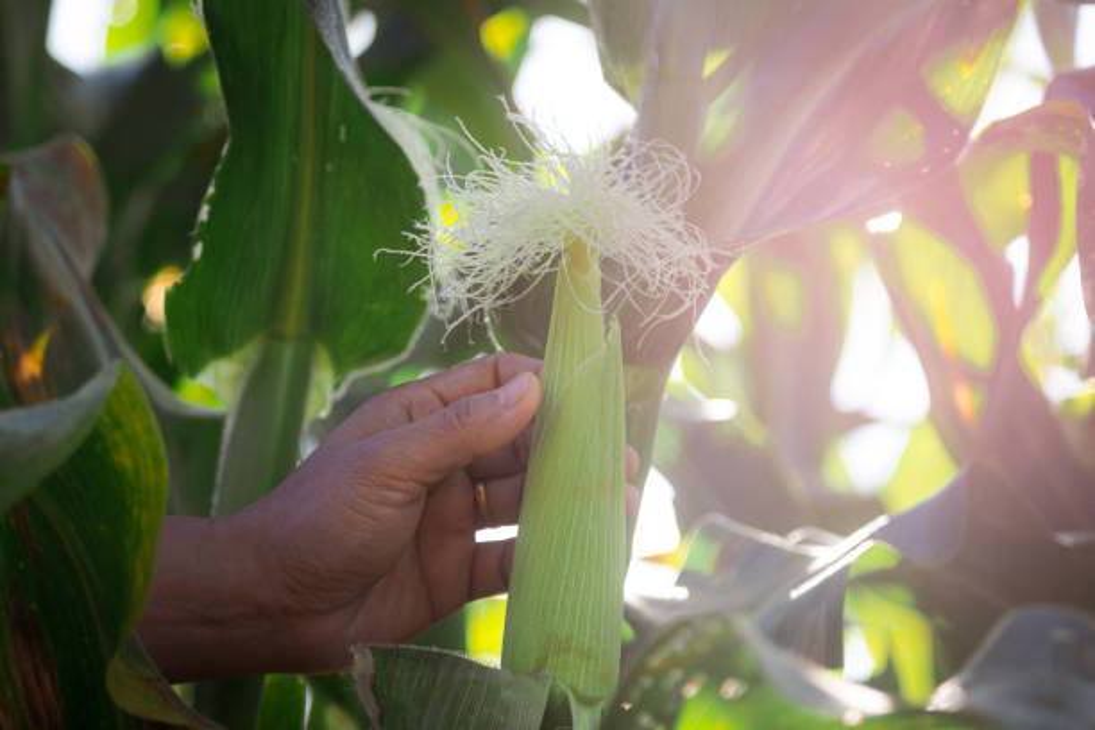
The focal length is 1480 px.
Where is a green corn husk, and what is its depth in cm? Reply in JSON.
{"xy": [573, 503], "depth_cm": 64.8}
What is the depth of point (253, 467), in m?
0.86
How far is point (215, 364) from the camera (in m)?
0.90
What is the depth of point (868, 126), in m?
0.73
